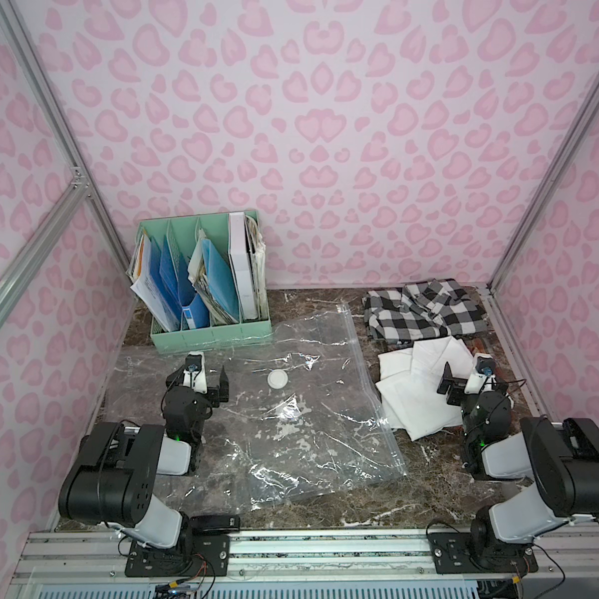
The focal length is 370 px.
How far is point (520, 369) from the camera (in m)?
1.057
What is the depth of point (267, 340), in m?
1.059
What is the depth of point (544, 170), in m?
0.969
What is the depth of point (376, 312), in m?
1.118
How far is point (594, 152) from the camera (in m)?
0.859
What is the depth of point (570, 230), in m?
0.941
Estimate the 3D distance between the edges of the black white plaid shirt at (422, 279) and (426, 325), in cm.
16.8
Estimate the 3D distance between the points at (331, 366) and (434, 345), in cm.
28.2
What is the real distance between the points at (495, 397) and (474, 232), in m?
0.591
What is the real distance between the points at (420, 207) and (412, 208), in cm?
2.1
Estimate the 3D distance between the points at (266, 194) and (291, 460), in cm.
69.5
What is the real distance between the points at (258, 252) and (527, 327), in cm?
83.2
